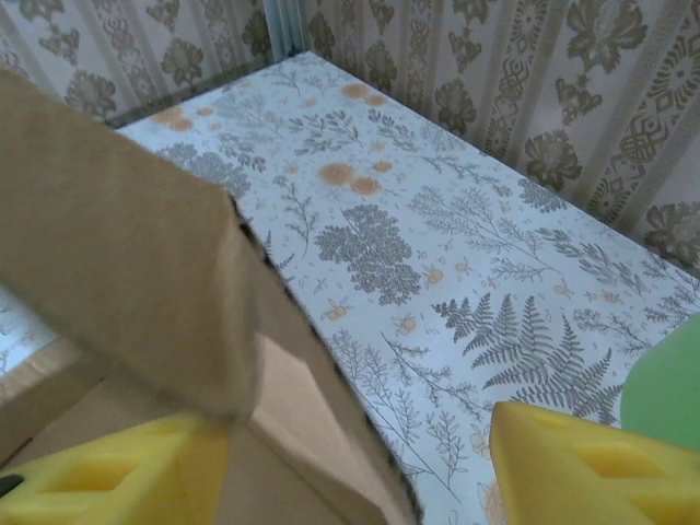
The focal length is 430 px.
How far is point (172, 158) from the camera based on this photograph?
532 millimetres

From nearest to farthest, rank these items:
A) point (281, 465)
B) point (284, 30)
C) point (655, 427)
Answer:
1. point (655, 427)
2. point (281, 465)
3. point (284, 30)

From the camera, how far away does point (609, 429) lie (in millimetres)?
74

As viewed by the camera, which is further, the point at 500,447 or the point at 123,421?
the point at 123,421

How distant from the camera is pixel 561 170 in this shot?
0.455 metres

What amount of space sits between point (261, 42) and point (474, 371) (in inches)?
25.40

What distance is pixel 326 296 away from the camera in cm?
38.9

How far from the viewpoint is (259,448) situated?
0.292 meters

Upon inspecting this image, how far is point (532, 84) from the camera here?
432 mm

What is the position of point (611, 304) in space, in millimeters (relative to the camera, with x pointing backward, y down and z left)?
(-369, 37, -225)

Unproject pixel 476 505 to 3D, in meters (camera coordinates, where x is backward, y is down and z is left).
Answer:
(-0.279, 0.161, -0.081)

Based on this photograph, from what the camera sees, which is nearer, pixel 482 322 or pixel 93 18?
pixel 482 322

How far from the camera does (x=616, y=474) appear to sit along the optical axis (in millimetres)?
72

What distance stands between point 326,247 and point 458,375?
176 mm

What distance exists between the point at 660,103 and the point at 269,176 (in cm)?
38.4

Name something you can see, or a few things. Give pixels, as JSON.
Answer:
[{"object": "box", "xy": [111, 273]}]

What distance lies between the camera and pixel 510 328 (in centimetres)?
35.9

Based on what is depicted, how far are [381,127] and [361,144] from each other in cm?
4.4
